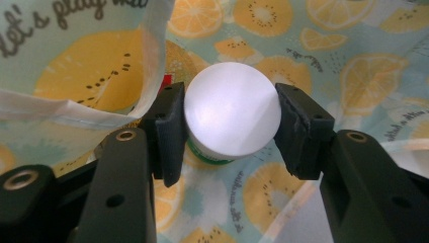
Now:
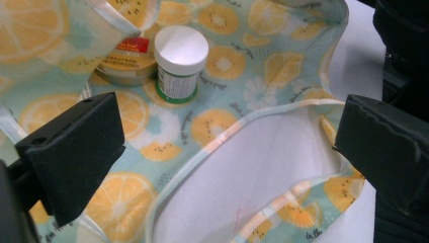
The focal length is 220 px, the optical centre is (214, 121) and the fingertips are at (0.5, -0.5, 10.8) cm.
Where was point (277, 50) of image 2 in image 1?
[359, 52]
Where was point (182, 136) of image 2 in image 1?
[233, 214]
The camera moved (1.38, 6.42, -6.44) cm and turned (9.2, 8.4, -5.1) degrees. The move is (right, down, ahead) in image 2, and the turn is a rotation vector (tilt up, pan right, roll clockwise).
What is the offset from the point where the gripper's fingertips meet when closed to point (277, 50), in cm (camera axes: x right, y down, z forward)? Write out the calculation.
Same point in image 1: (359, 52)
Lens distortion: small
Without the rotation = (359, 52) rotated by (-9.2, -8.4, 5.1) degrees = (316, 103)
Disparity in y = 103 - 50 = 53 px
Pixels from centre = 103 - 121 = -18 px
Depth = (focal length * move down - pixels from centre * move ahead) / disparity = (220 * 6.42 - (-18) * (-6.44)) / 53 = (1412.4 - 115.92) / 53 = 1296.48 / 53 = 24.5 cm
Right of the camera = (x - centre x) * depth / focal length = (277 - 214) * 24.5 / 220 = 7.0 cm
Down from the camera = (y - centre y) * depth / focal length = (50 - 121) * 24.5 / 220 = -7.9 cm
Offset = (right, down, depth) - fingertips = (7.0, -7.9, 24.5) - (0.5, -0.5, 10.8) = (6.5, -7.4, 13.7) cm
Between the fingers? no
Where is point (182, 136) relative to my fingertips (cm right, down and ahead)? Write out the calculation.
Same point in image 1: (233, 214)
Lens distortion: small
Without the rotation = (233, 214) rotated by (-9.2, -8.4, 5.1) degrees = (190, 259)
Disparity in y = 259 - 136 = 123 px
Pixels from centre = 259 - 121 = 138 px
Depth = (focal length * move down - pixels from centre * move ahead) / disparity = (220 * 6.42 - 138 * (-6.44)) / 123 = (1412.4 - (-888.72)) / 123 = 2301.12 / 123 = 18.7 cm
Right of the camera = (x - centre x) * depth / focal length = (182 - 214) * 18.7 / 220 = -2.7 cm
Down from the camera = (y - centre y) * depth / focal length = (136 - 121) * 18.7 / 220 = 1.3 cm
Offset = (right, down, depth) - fingertips = (-2.7, 1.3, 18.7) - (0.5, -0.5, 10.8) = (-3.2, 1.8, 7.9) cm
Between the fingers? no
